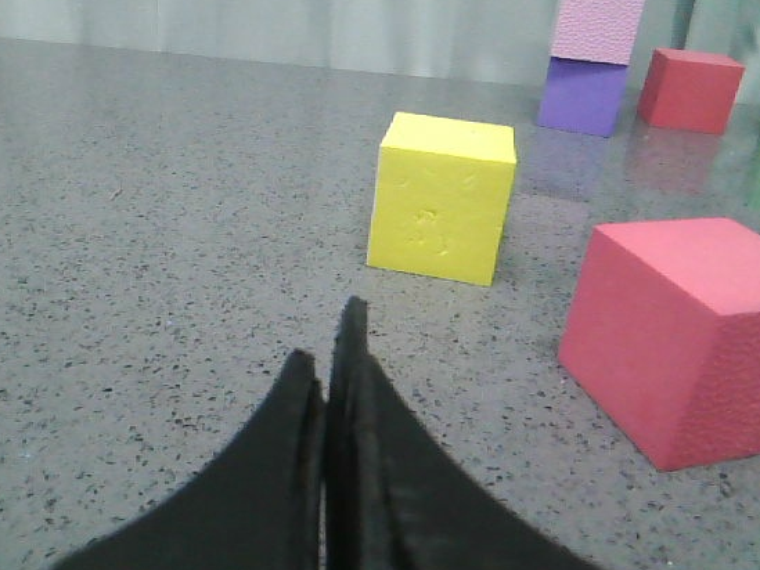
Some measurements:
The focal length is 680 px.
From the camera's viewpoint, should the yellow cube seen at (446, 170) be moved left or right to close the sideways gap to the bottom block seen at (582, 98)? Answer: right
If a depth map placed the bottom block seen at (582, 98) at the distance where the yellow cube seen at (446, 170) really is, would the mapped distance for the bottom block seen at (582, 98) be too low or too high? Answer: too low
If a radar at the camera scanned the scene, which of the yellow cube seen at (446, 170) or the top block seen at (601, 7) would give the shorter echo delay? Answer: the yellow cube
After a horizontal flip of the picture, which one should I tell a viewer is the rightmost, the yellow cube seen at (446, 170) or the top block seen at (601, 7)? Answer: the yellow cube
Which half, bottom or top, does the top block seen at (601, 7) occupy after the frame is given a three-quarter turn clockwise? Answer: top
